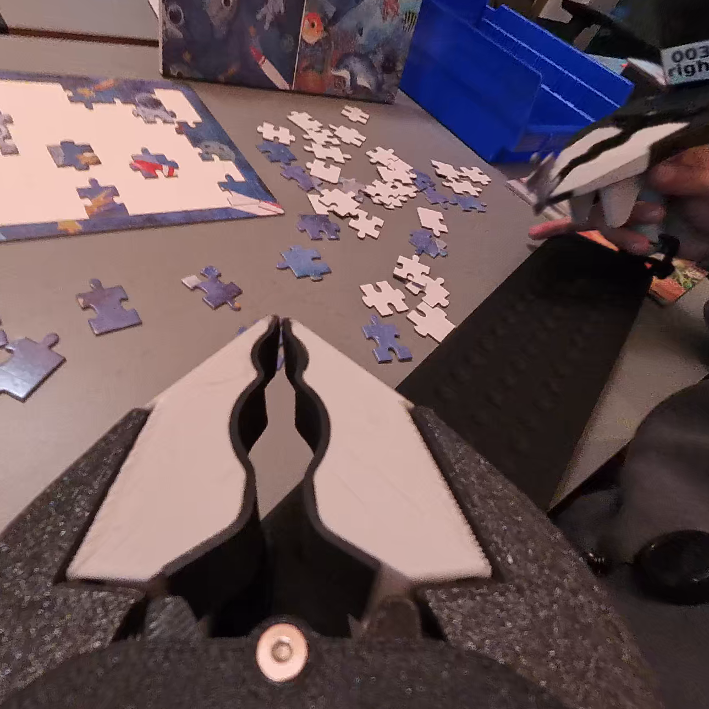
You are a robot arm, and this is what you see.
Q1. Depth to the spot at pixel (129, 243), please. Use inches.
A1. 11

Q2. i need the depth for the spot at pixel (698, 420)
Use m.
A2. 0.31

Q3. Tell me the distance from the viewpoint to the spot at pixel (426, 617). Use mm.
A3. 61

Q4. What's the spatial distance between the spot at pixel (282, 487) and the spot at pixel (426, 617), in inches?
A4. 7

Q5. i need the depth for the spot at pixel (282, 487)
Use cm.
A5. 22

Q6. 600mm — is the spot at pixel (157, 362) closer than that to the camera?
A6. yes

